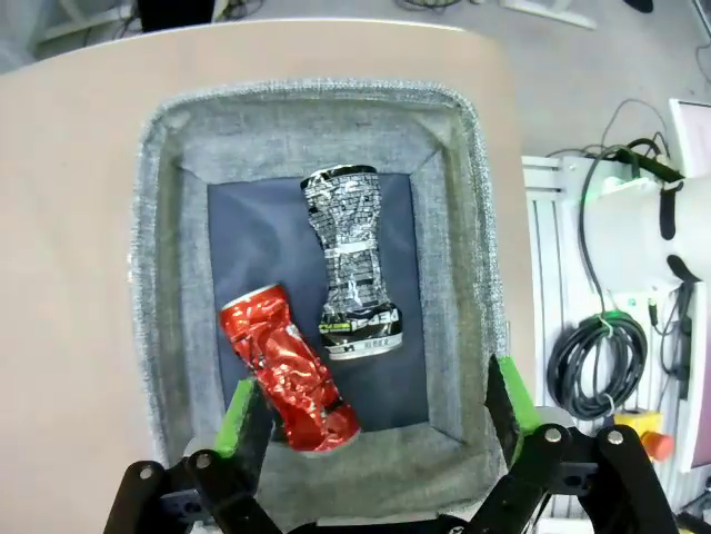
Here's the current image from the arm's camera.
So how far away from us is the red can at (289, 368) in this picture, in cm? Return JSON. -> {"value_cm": 26.2}
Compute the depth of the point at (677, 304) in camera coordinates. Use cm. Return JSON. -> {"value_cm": 48.4}
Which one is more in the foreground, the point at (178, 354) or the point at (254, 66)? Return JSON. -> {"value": "point at (178, 354)"}
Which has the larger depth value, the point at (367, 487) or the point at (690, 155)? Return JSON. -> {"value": "point at (690, 155)"}
